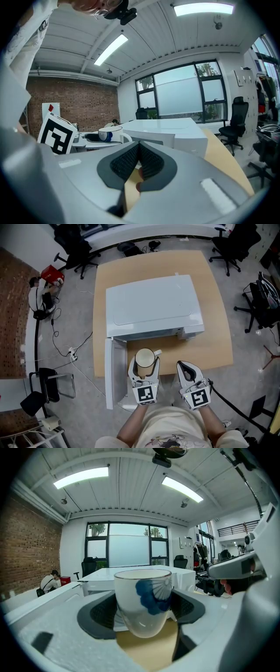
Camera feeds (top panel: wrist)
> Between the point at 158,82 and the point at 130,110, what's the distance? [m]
1.81
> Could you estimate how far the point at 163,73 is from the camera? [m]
2.35
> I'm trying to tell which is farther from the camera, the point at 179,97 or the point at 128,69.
point at 128,69
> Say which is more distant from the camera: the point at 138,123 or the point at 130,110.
point at 130,110
